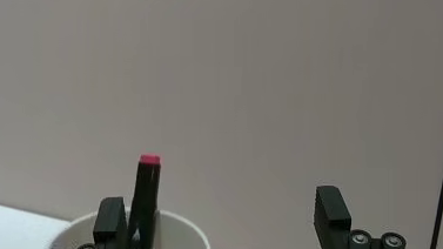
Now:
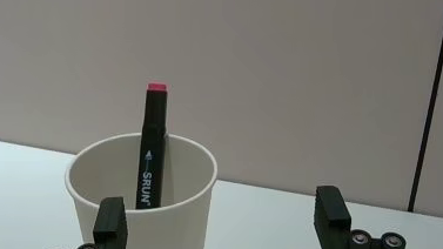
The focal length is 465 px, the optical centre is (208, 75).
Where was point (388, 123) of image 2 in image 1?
[396, 202]
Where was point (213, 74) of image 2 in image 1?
[212, 142]
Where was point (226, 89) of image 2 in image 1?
[225, 159]
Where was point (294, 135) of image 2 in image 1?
[296, 210]
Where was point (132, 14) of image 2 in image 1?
[130, 77]
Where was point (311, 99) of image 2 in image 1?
[315, 172]
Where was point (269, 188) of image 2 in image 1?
out of view
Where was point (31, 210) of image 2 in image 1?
out of view
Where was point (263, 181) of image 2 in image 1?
out of view
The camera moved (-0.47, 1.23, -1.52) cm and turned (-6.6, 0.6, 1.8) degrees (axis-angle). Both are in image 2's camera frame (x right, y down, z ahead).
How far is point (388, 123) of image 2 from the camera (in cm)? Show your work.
Same point in image 1: (396, 202)
Lens distortion: small
Corrected for the turn = (396, 202) rotated by (6.6, -0.6, -1.8) degrees = (389, 140)
Disparity in y = 140 - 123 = 17 px
Pixels from centre = 140 - 75 = 65 px
Depth = (focal length · move down - pixels from centre · move ahead) / disparity = (465 · 1.23 - 65 · (-1.52)) / 17 = (571.95 - (-98.8)) / 17 = 670.75 / 17 = 39.5 cm
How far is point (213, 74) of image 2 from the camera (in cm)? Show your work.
Same point in image 1: (212, 142)
Lens distortion: small
Corrected for the turn = (212, 142) rotated by (6.6, -0.6, -1.8) degrees = (208, 88)
Disparity in y = 88 - 74 = 14 px
Pixels from centre = 88 - 75 = 13 px
Depth = (focal length · move down - pixels from centre · move ahead) / disparity = (465 · 1.23 - 13 · (-1.52)) / 14 = (571.95 - (-19.76)) / 14 = 591.71 / 14 = 42.3 cm
